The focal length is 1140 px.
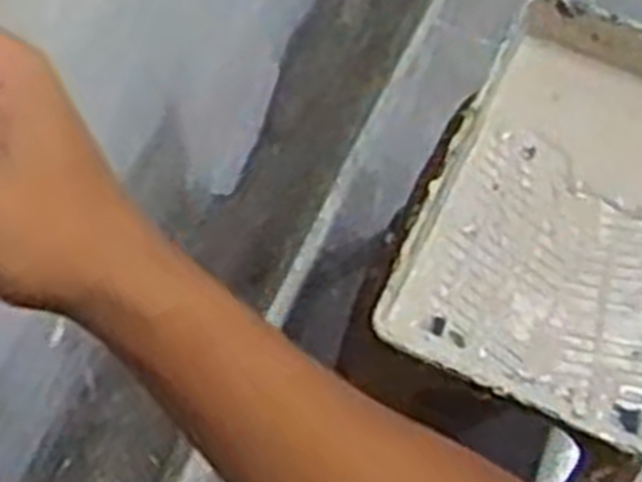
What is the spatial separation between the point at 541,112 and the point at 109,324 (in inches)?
29.50

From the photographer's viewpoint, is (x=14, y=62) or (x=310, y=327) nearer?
(x=14, y=62)

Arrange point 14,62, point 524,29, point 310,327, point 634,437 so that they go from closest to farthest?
point 14,62 → point 634,437 → point 524,29 → point 310,327

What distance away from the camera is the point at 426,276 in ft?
3.184

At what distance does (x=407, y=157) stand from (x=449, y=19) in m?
0.227

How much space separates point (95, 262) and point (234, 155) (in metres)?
0.643

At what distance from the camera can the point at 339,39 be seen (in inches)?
46.10

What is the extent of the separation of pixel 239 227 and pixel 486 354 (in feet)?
1.065

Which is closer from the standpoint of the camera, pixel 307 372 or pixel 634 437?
pixel 307 372

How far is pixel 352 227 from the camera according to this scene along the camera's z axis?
4.821ft

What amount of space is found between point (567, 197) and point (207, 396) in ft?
2.224

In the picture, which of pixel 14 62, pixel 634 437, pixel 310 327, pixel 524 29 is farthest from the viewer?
pixel 310 327

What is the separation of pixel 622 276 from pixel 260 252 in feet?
1.337

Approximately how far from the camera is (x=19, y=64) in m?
0.359

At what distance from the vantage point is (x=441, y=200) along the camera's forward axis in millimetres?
959

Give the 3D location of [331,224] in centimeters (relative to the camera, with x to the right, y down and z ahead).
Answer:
(1.3, -2.1, 146.6)

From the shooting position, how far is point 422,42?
5.382 ft

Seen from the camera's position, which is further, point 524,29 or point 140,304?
point 524,29

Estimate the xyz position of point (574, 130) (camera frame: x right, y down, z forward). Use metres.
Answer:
(0.236, -0.102, 1.068)

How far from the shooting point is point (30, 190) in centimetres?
36.0

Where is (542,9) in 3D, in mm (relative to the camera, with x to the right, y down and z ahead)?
(198, -207, 1025)

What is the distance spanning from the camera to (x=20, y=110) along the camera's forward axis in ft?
1.175

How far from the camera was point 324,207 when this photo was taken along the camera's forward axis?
1.461 meters
